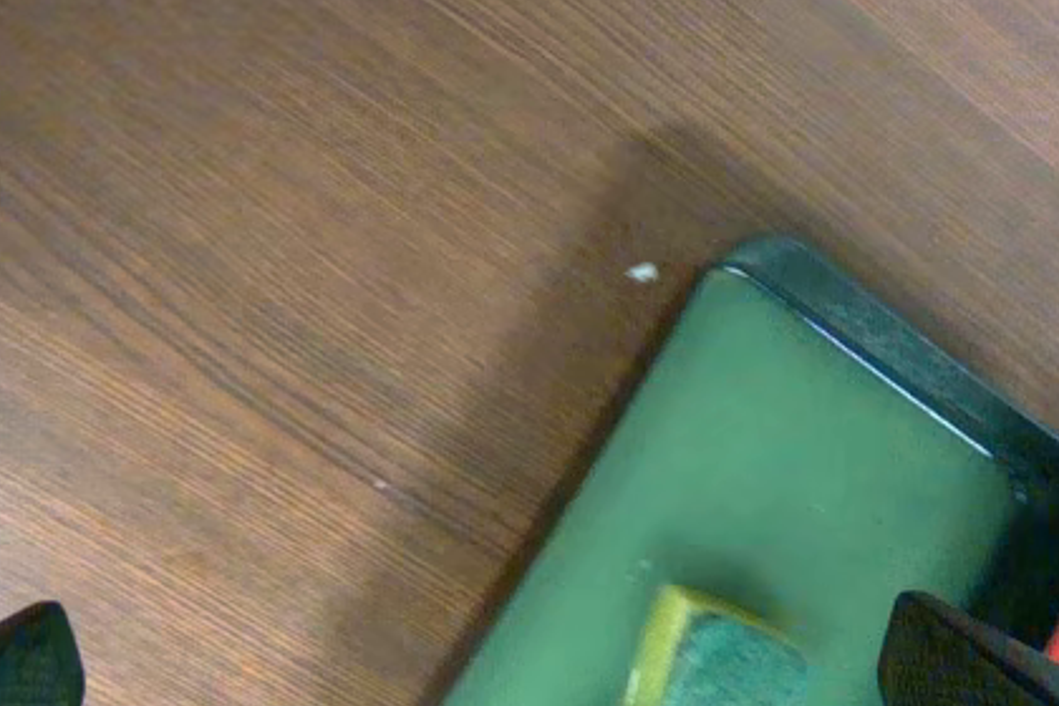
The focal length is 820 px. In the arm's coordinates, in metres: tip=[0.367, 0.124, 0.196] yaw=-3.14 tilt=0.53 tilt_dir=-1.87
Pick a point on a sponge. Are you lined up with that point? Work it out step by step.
Sponge: pixel (717, 677)
Going straight down, the gripper lands at: (386, 473)
Offset right in the image ≈ 0.117 m
Offset up in the image ≈ -0.070 m
Image right, in the arm's axes = (cos(yaw), sin(yaw)) = (cos(-3.14), sin(-3.14)) = (-1.000, -0.002)
Image up, in the arm's axes = (-sin(yaw), cos(yaw)) = (0.002, -1.000)
Move = offset right × image right + offset up × image up = 0.117 × (-1.000, -0.002) + (-0.070) × (0.002, -1.000) = (-0.117, 0.070) m
Target = tip + move = (0.367, 0.124) + (-0.117, 0.070) = (0.250, 0.194) m
Length of the move = √((-0.117)² + 0.070²) = 0.136 m
Lined up (within 0.02 m)? 0.136 ≥ 0.02, so no
